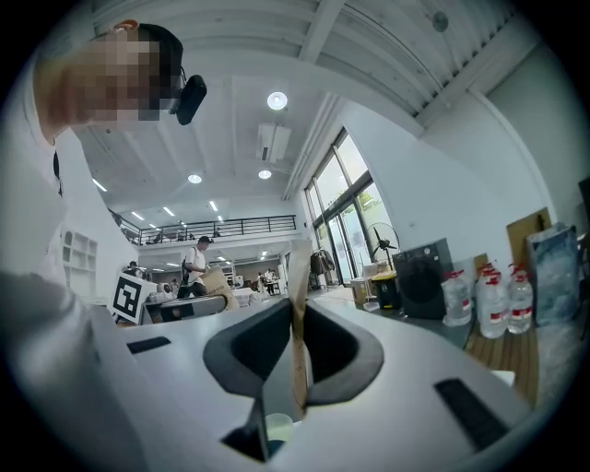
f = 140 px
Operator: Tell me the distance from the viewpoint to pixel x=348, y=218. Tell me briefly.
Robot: Close to 3.80 meters.
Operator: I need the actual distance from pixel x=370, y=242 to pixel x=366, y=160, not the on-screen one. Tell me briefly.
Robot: Just about 1.88 meters.
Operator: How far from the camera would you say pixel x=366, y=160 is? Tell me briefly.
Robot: Estimated at 2.57 meters.
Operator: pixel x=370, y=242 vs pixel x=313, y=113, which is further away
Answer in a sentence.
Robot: Pixel x=313, y=113 is the farther one.
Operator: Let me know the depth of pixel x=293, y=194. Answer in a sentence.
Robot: It's 6.78 meters away.
